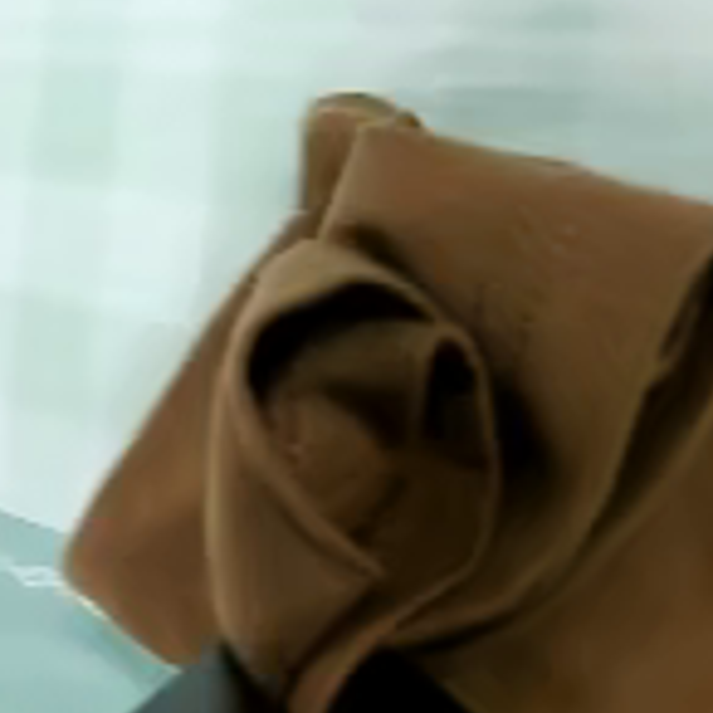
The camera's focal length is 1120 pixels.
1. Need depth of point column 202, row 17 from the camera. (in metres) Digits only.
0.35
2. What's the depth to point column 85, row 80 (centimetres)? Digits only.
38
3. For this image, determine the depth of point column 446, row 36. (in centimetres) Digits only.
31
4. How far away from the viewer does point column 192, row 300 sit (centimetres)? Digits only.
35
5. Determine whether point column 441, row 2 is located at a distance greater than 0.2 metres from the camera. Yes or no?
Yes
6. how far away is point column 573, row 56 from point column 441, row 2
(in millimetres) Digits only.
42
